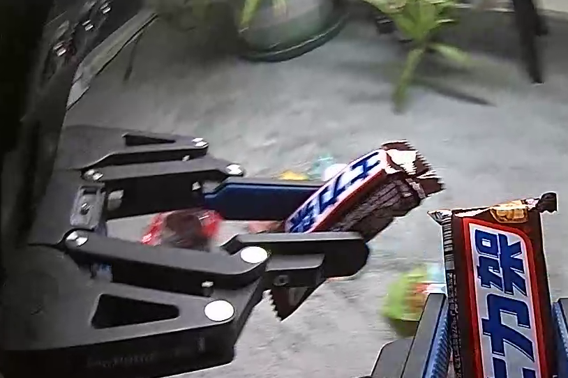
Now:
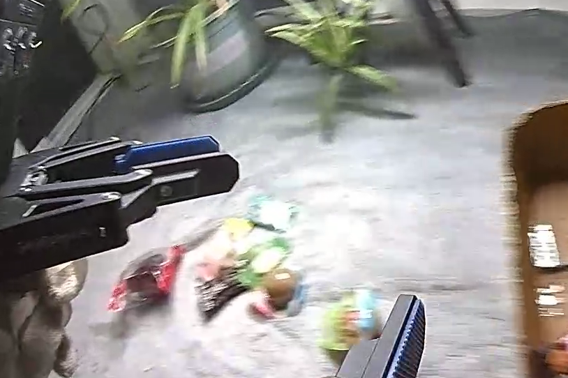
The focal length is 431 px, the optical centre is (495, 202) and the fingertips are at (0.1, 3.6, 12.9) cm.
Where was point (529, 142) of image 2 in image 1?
out of view
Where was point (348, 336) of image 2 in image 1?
[416, 307]
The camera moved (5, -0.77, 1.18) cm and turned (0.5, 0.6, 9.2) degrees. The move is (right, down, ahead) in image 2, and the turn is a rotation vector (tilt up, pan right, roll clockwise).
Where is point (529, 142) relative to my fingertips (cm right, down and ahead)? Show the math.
In image 1: out of view, so can't triangulate
Depth ≈ 28.1 cm
Right of the camera = (x − centre x) × depth ÷ focal length = (529 − 495) × 28.1 ÷ 431 = 2.2 cm
Down from the camera = (y − centre y) × depth ÷ focal length = (142 − 202) × 28.1 ÷ 431 = -3.9 cm
From the fingertips = (right, down, depth) − fingertips = (2.2, -3.9, 28.1) − (0.1, 3.6, 12.9) = (2.1, -7.5, 15.2) cm
If I closed now, would that point be between the fingertips? no
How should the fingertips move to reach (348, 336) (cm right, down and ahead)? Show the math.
In image 1: (416, 307)
Lens distortion: too large to triangulate
Depth ≈ 23.8 cm
Right of the camera ≈ -8.8 cm
Down from the camera ≈ 8.0 cm
From the fingertips = (right, down, depth) − fingertips = (-8.8, 8.0, 23.8) − (0.1, 3.6, 12.9) = (-8.9, 4.4, 10.9) cm
If I closed now, would that point be between the fingertips? no
